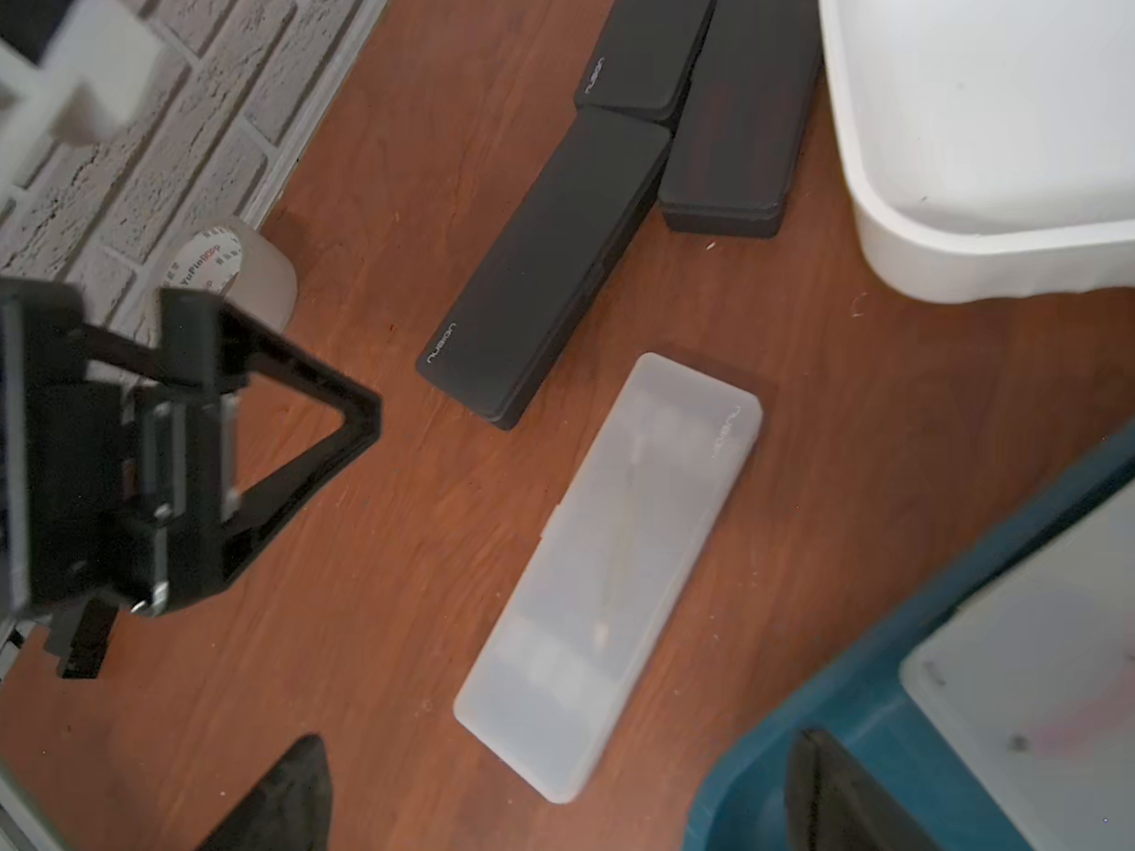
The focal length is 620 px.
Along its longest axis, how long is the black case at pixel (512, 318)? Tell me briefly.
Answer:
The overall length of the black case at pixel (512, 318) works out to 20 centimeters.
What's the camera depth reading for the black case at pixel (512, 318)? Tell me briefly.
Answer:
The black case at pixel (512, 318) sits 36 centimeters from the camera.
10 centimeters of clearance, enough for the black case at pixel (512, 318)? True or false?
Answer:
True.
